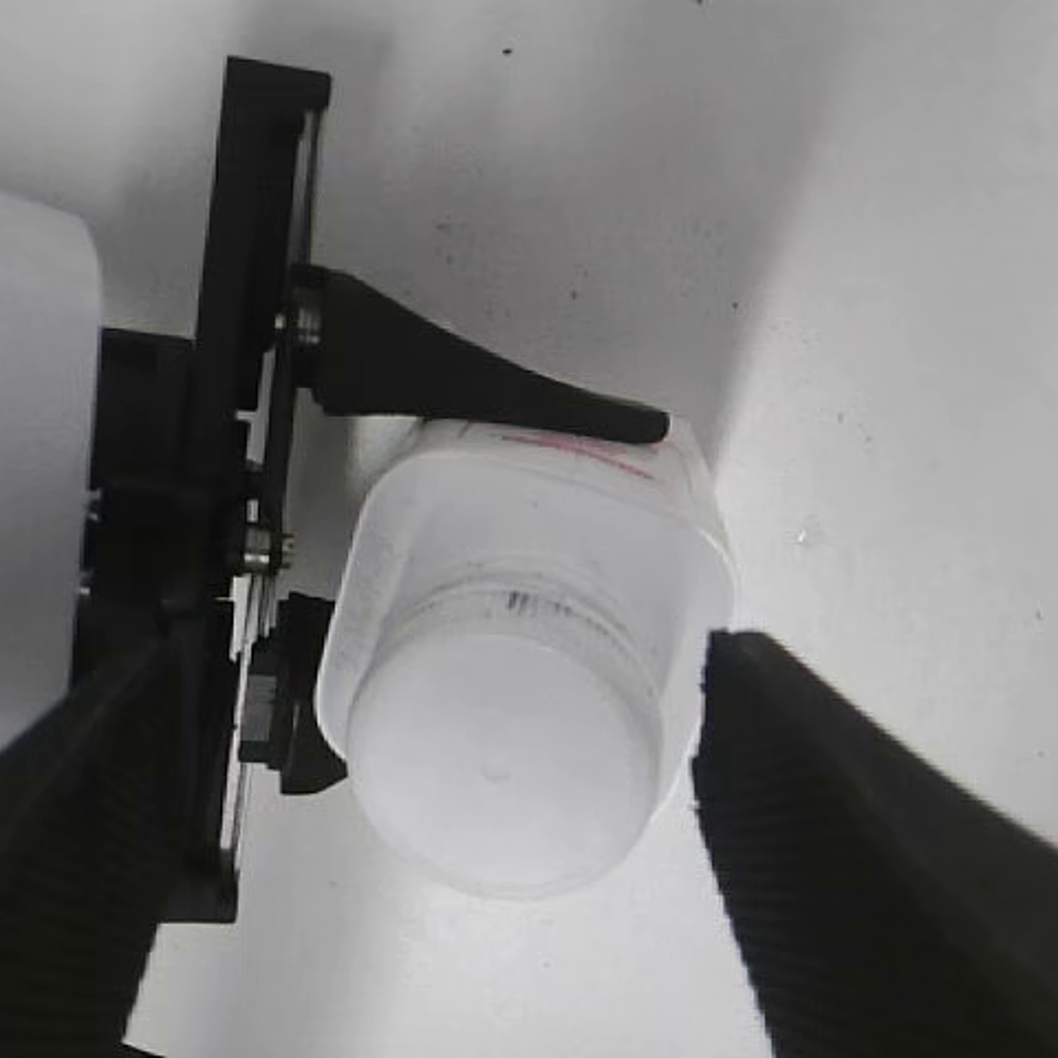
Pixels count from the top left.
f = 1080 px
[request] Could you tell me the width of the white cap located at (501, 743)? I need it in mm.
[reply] I'd say 38 mm.
